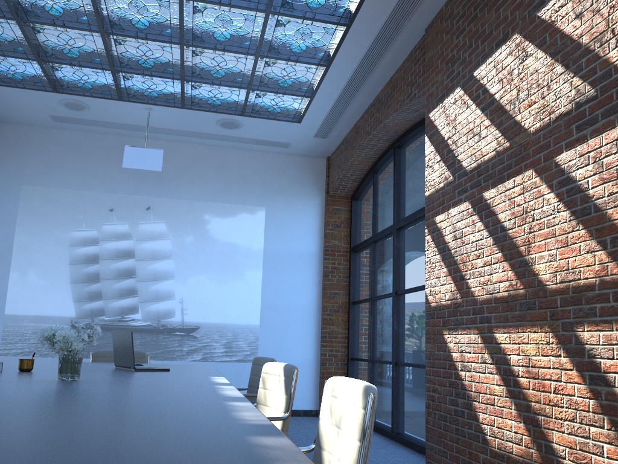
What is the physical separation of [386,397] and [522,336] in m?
3.65

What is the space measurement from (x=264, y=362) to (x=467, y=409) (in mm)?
1675

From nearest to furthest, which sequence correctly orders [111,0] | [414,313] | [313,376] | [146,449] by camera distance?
1. [146,449]
2. [111,0]
3. [414,313]
4. [313,376]

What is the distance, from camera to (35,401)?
6.09 feet

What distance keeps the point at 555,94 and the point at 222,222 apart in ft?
18.7

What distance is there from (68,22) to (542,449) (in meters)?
5.37

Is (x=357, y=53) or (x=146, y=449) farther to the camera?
(x=357, y=53)

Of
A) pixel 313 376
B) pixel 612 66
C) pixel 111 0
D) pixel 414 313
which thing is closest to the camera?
pixel 612 66

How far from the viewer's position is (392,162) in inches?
276

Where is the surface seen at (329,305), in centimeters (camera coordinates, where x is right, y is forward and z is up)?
(31, 812, -79)

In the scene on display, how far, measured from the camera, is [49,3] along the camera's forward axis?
4.88 meters

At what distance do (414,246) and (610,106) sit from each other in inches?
138

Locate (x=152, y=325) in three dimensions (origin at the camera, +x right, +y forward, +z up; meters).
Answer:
(-2.23, 7.61, -1.03)

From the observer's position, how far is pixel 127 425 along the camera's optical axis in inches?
55.7

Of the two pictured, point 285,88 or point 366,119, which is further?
point 366,119

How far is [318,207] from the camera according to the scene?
332 inches

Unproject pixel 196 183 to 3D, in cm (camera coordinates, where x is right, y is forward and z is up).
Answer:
(-170, 807, 105)

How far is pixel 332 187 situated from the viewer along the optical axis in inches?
323

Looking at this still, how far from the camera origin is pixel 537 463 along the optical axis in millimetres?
3018

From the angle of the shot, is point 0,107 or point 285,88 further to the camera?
point 0,107

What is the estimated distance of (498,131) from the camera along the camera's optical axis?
366 centimetres

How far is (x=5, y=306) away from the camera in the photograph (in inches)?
285

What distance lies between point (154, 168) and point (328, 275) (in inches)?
119
